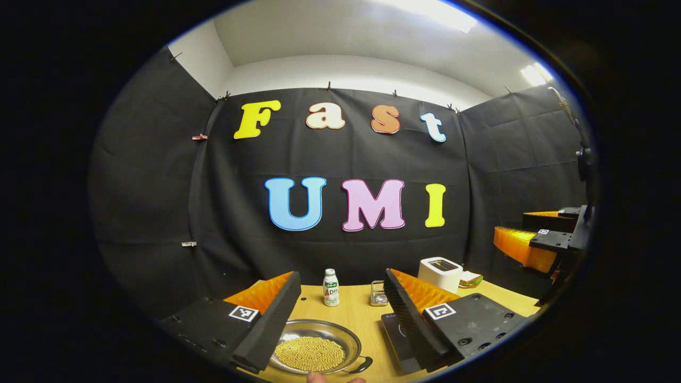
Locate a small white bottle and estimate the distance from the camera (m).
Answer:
(331, 287), 0.563 m

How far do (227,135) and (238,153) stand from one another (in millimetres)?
201

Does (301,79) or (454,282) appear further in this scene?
(301,79)

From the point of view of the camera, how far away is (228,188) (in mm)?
850

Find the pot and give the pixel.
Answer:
(314, 348)

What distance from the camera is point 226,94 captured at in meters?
0.918

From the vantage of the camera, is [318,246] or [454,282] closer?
[454,282]

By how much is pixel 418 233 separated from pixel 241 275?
1.091m

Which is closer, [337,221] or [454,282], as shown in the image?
[454,282]

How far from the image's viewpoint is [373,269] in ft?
2.894

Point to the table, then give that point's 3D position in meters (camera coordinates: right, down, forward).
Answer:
(367, 319), at (0.103, 0.512, 0.455)

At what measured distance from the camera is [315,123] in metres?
0.968

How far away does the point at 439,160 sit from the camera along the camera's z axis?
0.972 metres

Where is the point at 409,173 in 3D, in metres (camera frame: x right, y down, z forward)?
(0.423, -0.147, 0.954)

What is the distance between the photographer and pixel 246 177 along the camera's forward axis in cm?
88.0

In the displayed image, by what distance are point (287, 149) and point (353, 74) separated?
89.6 centimetres

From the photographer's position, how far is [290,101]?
0.968m

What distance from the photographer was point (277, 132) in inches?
36.85

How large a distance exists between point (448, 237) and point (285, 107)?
4.764 ft

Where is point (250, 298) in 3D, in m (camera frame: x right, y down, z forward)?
(-0.056, 0.074, 0.078)
